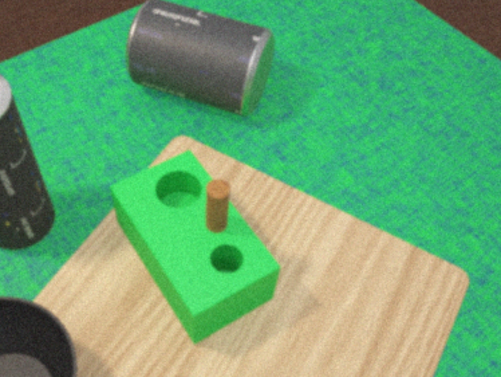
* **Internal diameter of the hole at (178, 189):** 0.032 m
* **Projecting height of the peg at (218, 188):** 0.040 m
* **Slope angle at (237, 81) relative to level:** 62°
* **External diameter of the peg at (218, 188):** 0.015 m
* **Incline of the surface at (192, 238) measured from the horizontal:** 0°
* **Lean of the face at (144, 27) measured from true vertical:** 60°
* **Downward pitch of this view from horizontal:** 53°
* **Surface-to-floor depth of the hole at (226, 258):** 0.036 m
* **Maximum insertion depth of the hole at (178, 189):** 0.026 m
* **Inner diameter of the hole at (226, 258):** 0.022 m
